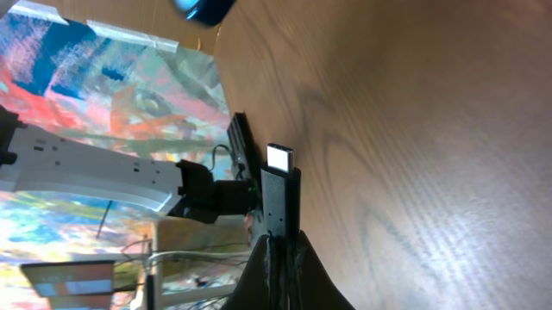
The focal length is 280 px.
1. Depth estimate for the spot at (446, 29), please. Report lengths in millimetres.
approx. 249 millimetres
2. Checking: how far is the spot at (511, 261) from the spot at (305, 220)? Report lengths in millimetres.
approx. 242 millimetres
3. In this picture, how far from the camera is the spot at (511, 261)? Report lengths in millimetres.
approx. 197 millimetres
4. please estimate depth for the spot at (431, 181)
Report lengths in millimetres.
approx. 251 millimetres
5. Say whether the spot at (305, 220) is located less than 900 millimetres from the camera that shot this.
yes
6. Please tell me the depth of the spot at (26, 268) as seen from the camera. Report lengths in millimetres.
approx. 1215 millimetres
